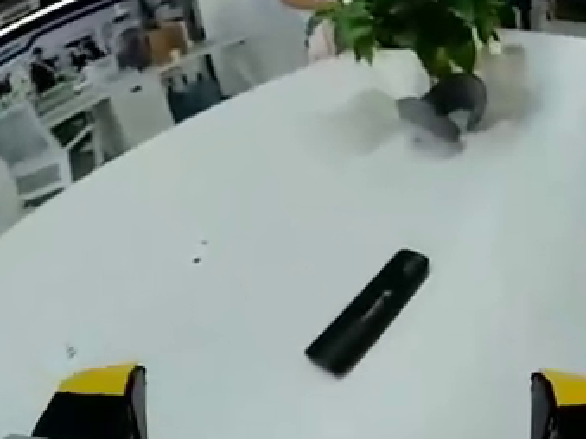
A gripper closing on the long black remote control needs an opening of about 4 cm.
